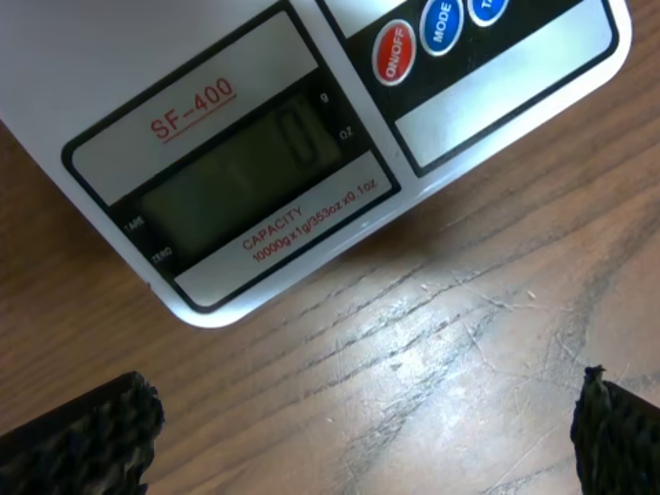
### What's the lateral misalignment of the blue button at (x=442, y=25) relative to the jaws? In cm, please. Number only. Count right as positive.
1.9

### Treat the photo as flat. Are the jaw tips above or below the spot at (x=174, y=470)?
above

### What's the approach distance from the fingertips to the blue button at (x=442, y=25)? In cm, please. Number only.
5.7

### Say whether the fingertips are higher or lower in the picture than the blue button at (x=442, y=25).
lower

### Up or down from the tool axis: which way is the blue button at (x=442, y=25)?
up

